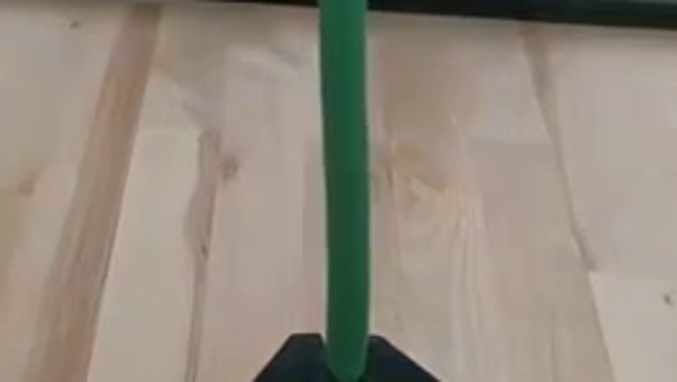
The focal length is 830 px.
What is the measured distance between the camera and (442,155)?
469 mm

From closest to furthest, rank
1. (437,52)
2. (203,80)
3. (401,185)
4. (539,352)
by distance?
1. (539,352)
2. (401,185)
3. (203,80)
4. (437,52)

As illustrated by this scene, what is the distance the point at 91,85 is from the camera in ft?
1.57

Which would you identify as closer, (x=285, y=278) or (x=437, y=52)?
(x=285, y=278)

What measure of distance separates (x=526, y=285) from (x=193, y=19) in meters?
0.27

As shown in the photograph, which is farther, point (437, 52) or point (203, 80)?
point (437, 52)

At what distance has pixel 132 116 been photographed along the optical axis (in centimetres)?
46.3

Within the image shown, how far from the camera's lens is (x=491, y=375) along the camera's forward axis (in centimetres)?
37.4

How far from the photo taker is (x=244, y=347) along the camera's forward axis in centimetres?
36.9

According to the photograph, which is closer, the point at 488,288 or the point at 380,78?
the point at 488,288

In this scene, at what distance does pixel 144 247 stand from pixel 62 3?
212 mm

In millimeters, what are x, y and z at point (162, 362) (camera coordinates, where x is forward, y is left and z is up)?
(359, 78, -76)

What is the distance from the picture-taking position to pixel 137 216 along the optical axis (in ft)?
1.36

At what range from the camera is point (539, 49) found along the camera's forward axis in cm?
54.6

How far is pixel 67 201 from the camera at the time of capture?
416 millimetres

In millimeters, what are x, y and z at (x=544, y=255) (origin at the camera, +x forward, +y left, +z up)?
(427, -102, -33)

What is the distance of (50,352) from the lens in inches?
13.96

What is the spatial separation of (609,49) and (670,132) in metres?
0.08

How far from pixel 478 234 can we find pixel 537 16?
0.657 ft

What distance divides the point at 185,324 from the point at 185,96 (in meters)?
0.16

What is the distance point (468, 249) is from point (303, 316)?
0.09 m

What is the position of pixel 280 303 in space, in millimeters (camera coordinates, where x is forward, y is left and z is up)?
(388, 28, -53)

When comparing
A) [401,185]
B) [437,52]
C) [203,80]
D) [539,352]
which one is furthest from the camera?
[437,52]
